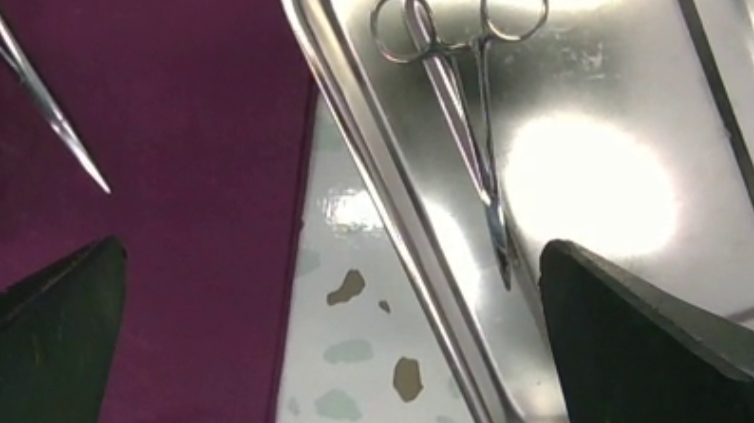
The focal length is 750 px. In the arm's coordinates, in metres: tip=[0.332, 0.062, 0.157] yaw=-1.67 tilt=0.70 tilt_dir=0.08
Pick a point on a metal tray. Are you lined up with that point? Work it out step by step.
Metal tray: pixel (699, 129)
Going straight down, the gripper lands at: (381, 163)
Offset right in the picture ≈ 0.114 m
Offset up in the picture ≈ 0.010 m
Picture right, in the arm's axes = (cos(yaw), sin(yaw)) = (cos(-1.67), sin(-1.67)) = (-0.099, -0.995)
Picture up, in the arm's axes = (-sin(yaw), cos(yaw)) = (0.995, -0.099)
Move = offset right * picture right + offset up * picture up = 0.114 * (-0.099, -0.995) + 0.010 * (0.995, -0.099) = (-0.001, -0.114) m
New position = tip + move = (0.332, 0.062) + (-0.001, -0.114) = (0.331, -0.052) m
Length of the move = sqrt((-0.001)^2 + (-0.114)^2) = 0.114 m
Lined up (within 0.02 m)? 0.114 >= 0.02, so no
